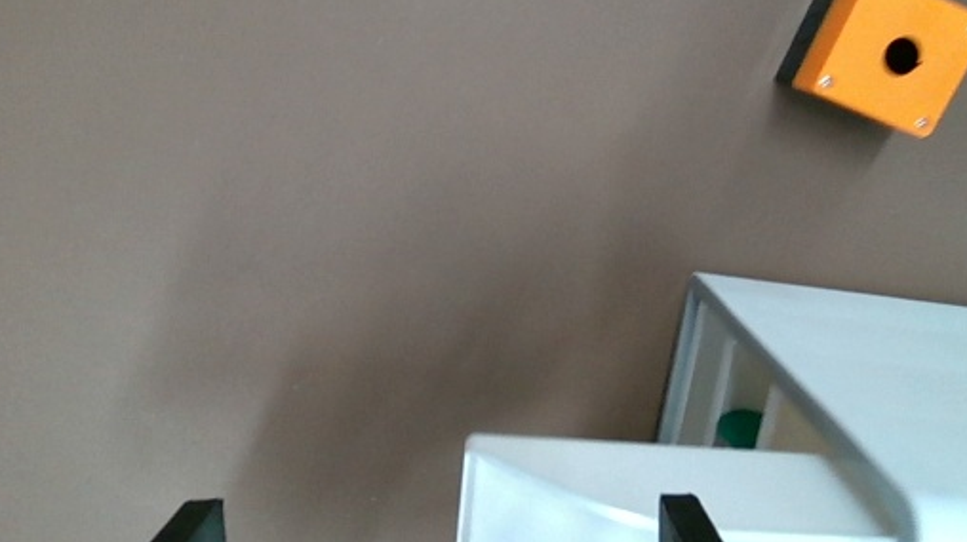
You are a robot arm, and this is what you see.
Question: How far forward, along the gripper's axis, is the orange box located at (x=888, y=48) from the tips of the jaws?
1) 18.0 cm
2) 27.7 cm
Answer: 2

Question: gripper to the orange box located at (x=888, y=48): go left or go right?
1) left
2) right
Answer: 2

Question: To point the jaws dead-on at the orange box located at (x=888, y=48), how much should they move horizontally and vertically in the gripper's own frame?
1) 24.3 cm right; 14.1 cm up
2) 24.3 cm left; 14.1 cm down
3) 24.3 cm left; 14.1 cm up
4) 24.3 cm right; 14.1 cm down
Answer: 1

